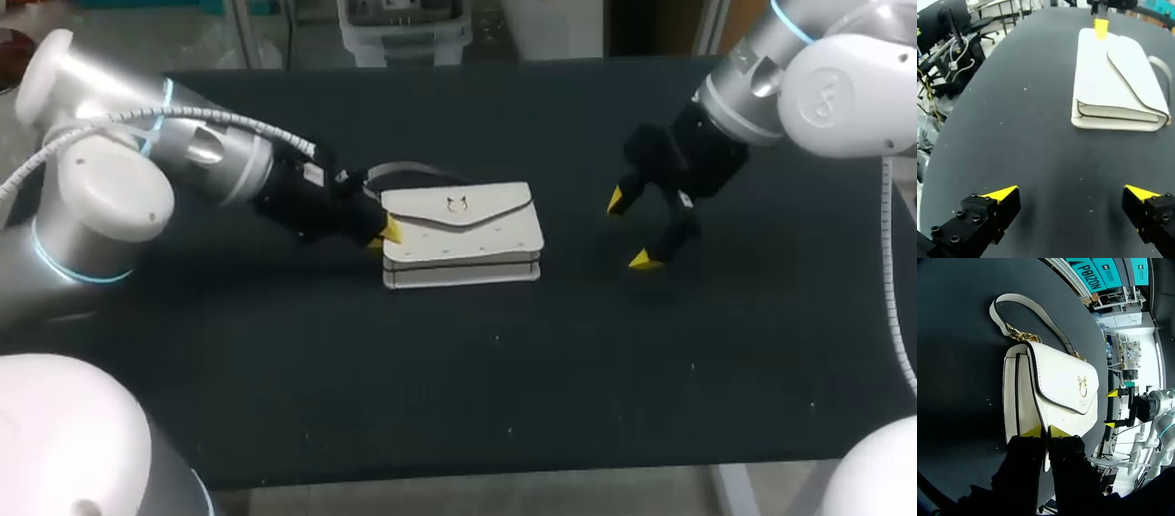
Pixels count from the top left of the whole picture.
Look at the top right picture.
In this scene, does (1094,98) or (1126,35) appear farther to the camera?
(1126,35)

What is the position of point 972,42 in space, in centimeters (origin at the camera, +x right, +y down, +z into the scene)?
(-66.9, -73.5, 98.4)

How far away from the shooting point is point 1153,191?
13.9 cm

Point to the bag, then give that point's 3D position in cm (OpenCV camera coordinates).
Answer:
(1114, 79), at (8.5, -6.5, 16.4)

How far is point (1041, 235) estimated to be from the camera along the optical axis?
0.449 ft

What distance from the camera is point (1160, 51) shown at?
0.298m

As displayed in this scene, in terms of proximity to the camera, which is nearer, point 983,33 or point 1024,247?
point 1024,247

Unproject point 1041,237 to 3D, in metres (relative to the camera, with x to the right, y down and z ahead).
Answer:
(-0.011, 0.125, 0.136)

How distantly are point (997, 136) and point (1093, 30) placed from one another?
0.269 m

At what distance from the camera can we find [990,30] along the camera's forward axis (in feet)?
7.519

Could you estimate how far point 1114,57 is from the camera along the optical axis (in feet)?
0.588

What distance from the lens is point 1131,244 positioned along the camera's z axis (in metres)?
0.112

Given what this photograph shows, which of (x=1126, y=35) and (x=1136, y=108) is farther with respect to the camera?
(x=1126, y=35)

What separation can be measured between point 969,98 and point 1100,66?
0.242 metres

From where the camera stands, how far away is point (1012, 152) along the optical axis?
192 millimetres

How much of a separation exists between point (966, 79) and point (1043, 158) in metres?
1.196

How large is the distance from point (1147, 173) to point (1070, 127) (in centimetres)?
12.6

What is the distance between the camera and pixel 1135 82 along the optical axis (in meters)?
0.155
